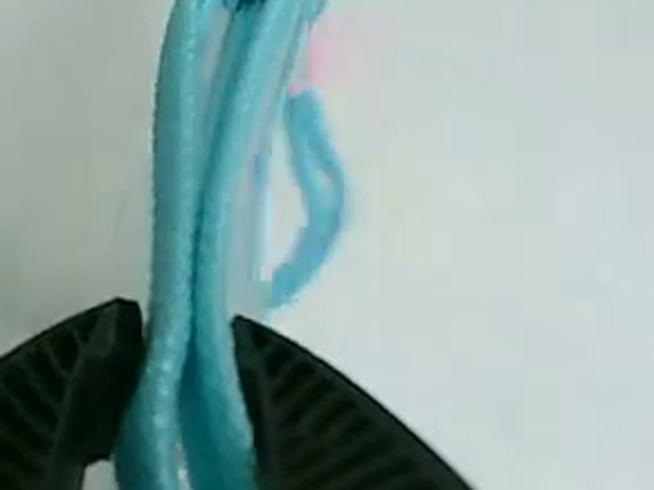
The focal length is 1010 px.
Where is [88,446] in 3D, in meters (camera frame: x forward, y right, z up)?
(0.123, -0.029, -0.025)

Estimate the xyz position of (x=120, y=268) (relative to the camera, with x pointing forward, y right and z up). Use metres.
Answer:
(0.389, -0.080, -0.009)

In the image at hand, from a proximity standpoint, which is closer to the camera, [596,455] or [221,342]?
[221,342]

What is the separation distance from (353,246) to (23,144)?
14.4 centimetres

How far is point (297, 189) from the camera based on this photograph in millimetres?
410

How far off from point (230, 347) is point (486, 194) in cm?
29.5

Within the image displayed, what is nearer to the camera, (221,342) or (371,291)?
(221,342)

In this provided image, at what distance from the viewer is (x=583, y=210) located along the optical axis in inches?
16.38

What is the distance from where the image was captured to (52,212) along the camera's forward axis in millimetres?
399

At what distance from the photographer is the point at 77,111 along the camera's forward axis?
1.389 feet

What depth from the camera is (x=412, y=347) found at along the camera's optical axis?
38.3 centimetres

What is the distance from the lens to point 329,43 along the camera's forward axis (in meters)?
0.447

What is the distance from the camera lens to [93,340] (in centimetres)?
12.8

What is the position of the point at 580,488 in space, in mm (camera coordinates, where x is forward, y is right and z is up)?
(365, 86, -83)

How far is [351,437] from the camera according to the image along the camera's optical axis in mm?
112

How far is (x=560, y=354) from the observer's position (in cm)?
38.7

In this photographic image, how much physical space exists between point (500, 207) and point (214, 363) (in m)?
0.296

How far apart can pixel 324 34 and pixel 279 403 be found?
1.144 feet

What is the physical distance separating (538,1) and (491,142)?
8.2 cm

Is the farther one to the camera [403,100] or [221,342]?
[403,100]

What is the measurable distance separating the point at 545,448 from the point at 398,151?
13.0 centimetres
